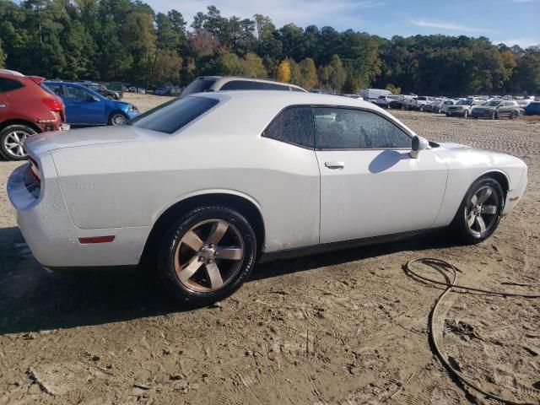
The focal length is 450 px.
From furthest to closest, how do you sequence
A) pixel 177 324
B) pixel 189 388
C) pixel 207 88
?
pixel 207 88, pixel 177 324, pixel 189 388

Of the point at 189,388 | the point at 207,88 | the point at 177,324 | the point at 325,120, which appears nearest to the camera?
the point at 189,388

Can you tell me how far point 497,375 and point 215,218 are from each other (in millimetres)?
1978

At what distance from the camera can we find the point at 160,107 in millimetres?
4152

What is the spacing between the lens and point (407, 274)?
3.99 metres

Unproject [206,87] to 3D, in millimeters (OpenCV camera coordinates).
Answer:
(-1378, -2492, 9734)

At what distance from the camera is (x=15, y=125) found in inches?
314

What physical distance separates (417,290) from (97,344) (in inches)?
96.4

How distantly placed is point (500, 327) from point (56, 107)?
7857mm

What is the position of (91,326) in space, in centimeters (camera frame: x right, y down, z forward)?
(-117, 81, 294)

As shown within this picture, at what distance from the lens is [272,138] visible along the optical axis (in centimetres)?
337

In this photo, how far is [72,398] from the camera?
7.48ft

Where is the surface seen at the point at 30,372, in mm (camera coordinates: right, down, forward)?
(-1311, 932, 2467)

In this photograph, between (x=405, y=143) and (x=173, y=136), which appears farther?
(x=405, y=143)

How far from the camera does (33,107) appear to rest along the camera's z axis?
26.1ft

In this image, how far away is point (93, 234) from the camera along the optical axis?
278 cm

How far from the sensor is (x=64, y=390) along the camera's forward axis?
92.1 inches

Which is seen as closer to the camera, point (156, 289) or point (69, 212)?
point (69, 212)

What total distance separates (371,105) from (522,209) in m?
3.61

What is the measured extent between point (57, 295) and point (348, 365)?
214 cm

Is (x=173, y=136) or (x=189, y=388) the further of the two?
(x=173, y=136)

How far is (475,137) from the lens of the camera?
59.3 ft

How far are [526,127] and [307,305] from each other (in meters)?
27.0
